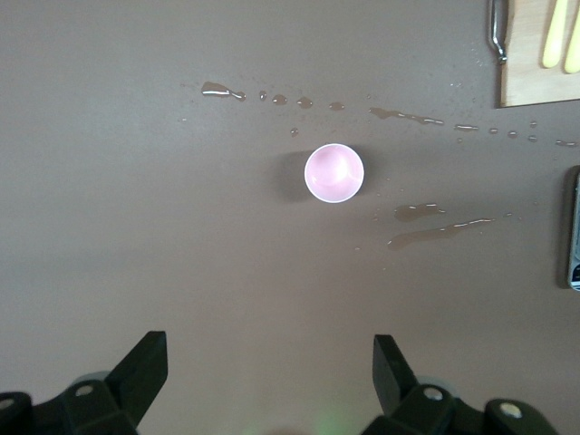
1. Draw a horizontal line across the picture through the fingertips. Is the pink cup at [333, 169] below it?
No
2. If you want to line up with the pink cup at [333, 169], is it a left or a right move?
right
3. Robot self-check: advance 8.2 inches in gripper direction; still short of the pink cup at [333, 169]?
Yes
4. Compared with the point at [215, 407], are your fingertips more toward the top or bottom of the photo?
Top
